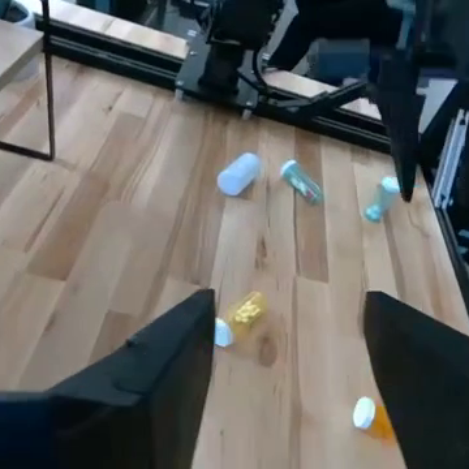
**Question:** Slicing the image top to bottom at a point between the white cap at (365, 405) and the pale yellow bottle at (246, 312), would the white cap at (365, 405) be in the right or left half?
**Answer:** Right

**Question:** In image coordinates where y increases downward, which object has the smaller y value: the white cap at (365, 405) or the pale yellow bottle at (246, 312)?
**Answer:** The pale yellow bottle

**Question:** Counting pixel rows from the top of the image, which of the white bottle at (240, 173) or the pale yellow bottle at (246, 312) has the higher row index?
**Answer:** The pale yellow bottle

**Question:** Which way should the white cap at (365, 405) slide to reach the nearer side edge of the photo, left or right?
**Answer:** Right

